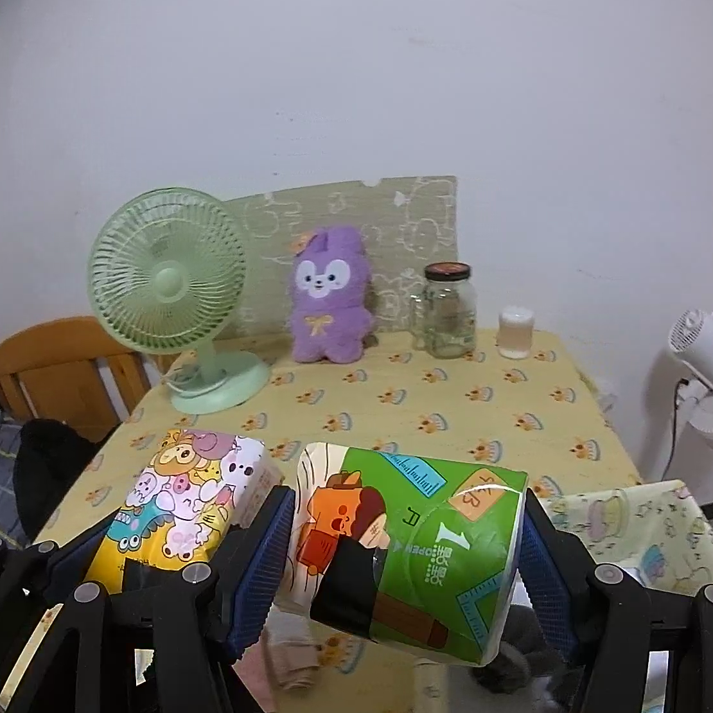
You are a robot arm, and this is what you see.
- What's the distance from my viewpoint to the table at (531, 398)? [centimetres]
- The estimated depth of the table at (531, 398) from the camera is 51.0 cm.
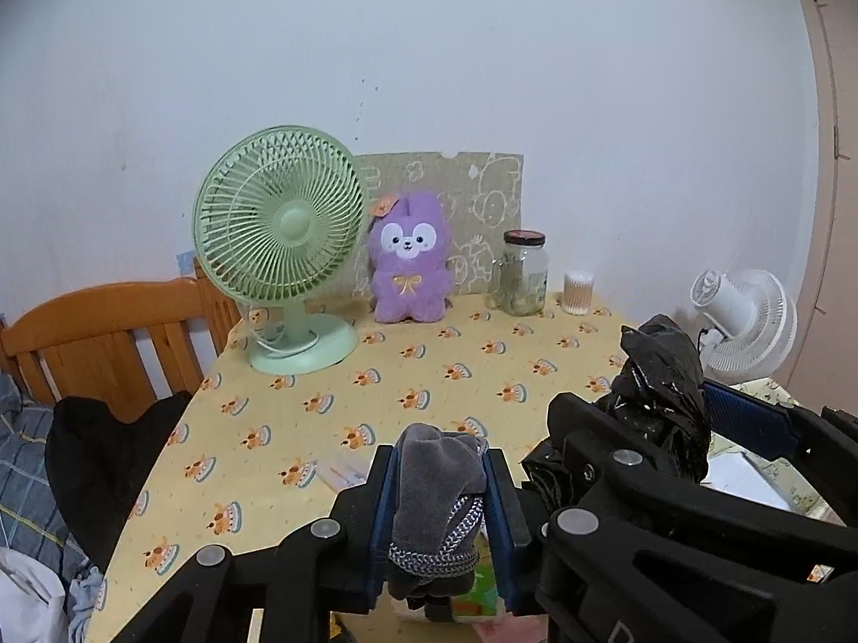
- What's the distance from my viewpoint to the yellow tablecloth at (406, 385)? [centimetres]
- The estimated depth of the yellow tablecloth at (406, 385) from the camera is 47.6 cm.
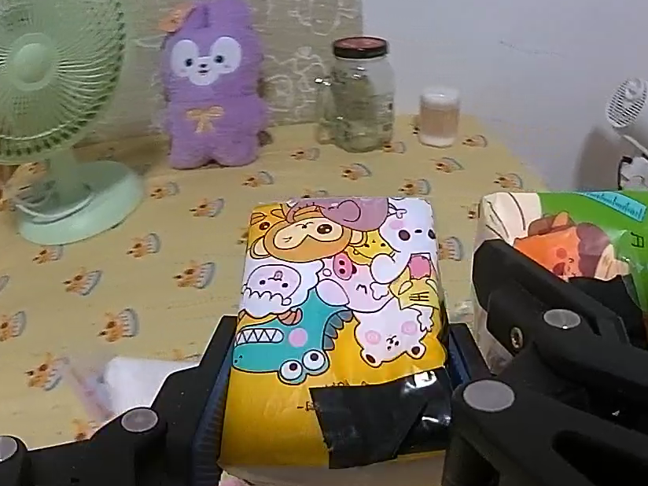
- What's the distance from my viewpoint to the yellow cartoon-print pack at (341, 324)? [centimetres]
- The estimated depth of the yellow cartoon-print pack at (341, 324) from the camera is 10.4 cm.
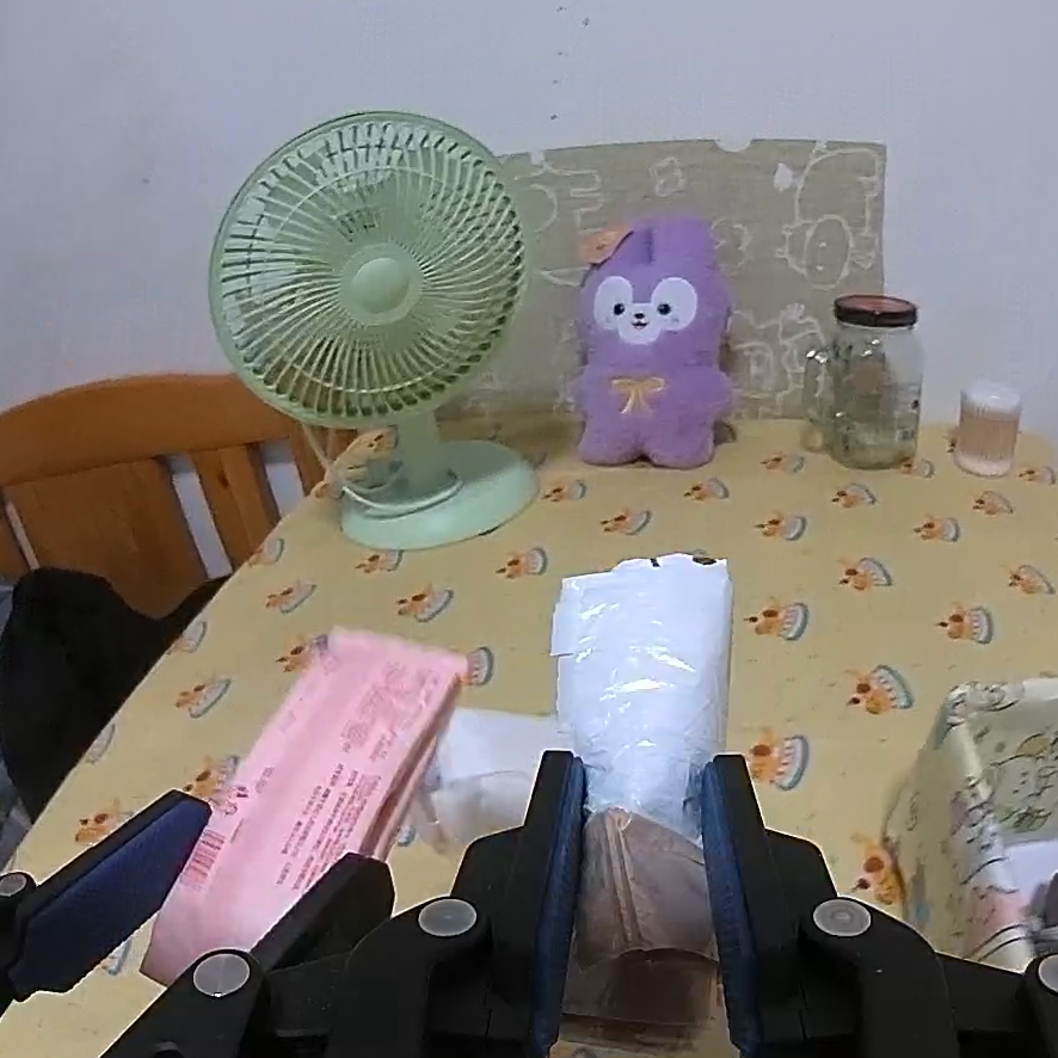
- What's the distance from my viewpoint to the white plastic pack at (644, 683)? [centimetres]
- The estimated depth of the white plastic pack at (644, 683) from the camera is 13.0 cm.
